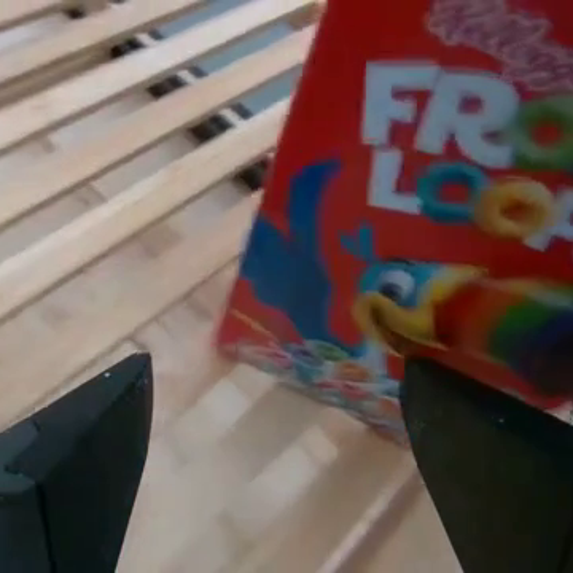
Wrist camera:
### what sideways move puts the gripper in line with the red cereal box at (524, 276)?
The lateral move that lines the hand up with the red cereal box at (524, 276) is 4.0 cm right.

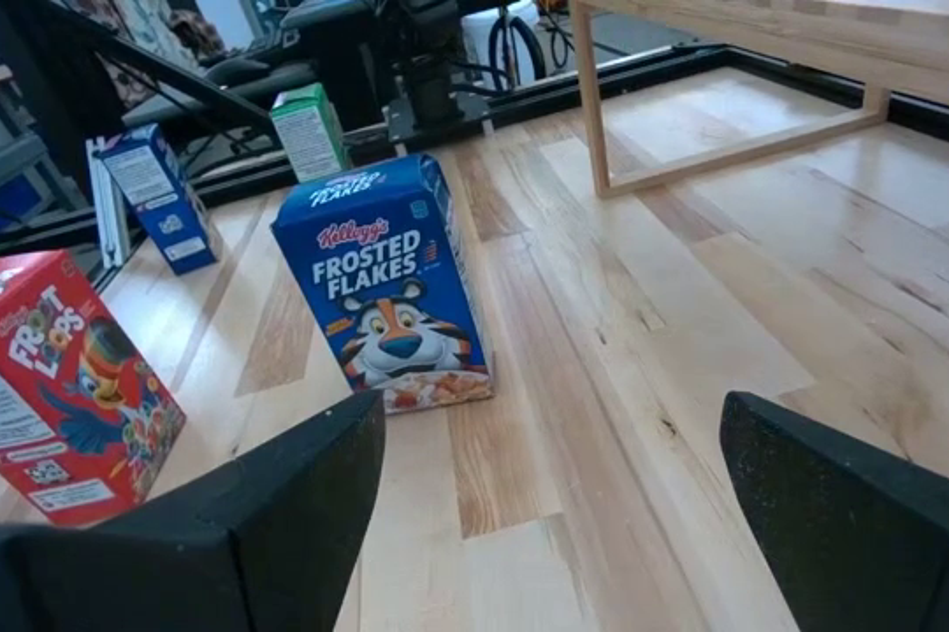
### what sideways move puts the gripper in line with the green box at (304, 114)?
The lateral move that lines the hand up with the green box at (304, 114) is 17.8 cm left.

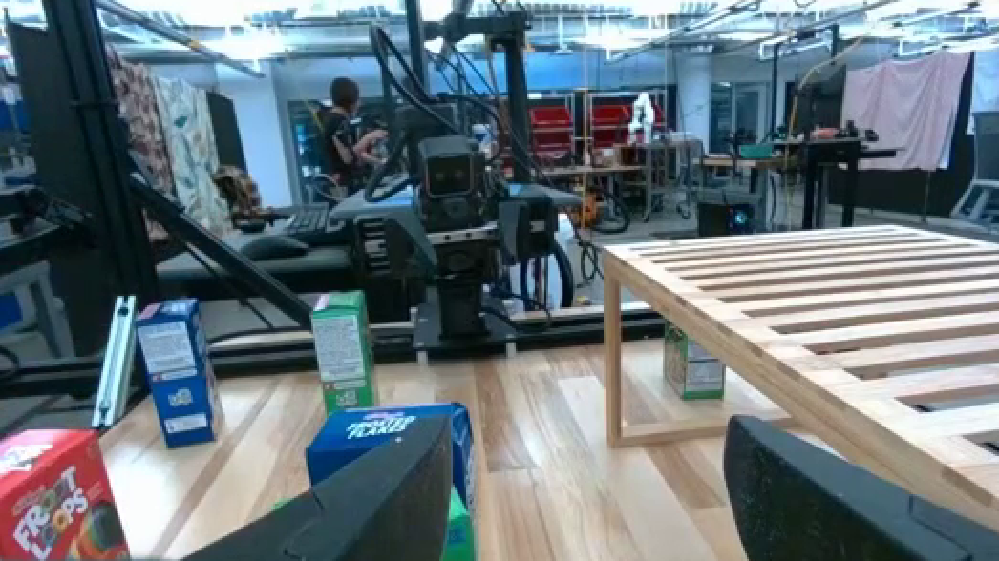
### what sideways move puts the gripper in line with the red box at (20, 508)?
The lateral move that lines the hand up with the red box at (20, 508) is 23.4 cm left.

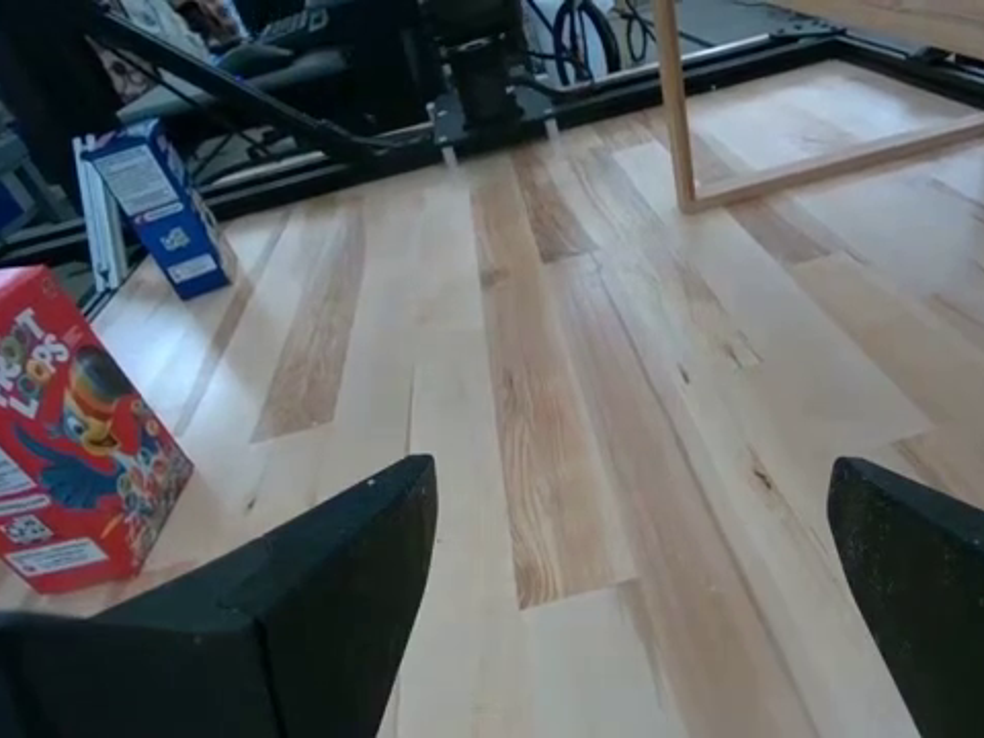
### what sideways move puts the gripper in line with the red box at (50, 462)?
The lateral move that lines the hand up with the red box at (50, 462) is 22.1 cm left.

